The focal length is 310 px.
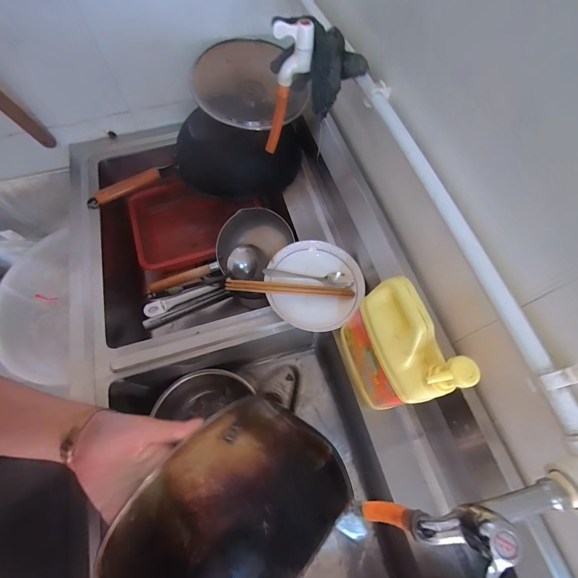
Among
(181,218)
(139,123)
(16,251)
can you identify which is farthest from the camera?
(16,251)

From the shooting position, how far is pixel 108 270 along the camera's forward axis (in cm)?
84.9

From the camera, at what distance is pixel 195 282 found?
736mm

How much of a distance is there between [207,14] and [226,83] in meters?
0.168

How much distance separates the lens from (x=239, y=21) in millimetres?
781

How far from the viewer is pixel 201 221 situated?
2.908 feet

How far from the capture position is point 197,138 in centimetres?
64.6

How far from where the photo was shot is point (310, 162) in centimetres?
72.4

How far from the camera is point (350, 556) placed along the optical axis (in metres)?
0.586

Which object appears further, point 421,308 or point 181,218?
point 181,218

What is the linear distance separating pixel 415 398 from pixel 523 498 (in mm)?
132

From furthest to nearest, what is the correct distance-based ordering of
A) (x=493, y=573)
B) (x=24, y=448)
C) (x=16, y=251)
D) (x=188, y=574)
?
(x=16, y=251) > (x=24, y=448) > (x=188, y=574) > (x=493, y=573)

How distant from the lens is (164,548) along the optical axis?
0.258m

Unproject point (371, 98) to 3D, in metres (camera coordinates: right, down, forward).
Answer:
(0.118, -0.273, 0.436)

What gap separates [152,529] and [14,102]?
80.9cm

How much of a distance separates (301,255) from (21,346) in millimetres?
871

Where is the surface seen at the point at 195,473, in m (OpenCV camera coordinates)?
(-0.082, 0.162, 0.266)

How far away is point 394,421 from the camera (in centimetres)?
73.5

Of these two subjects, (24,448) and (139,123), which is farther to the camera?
(139,123)

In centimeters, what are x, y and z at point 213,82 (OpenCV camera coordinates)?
(-17.6, -47.9, 70.9)

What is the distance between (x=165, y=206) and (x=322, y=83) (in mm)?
607

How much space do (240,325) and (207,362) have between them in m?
0.149

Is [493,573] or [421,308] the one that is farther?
[421,308]
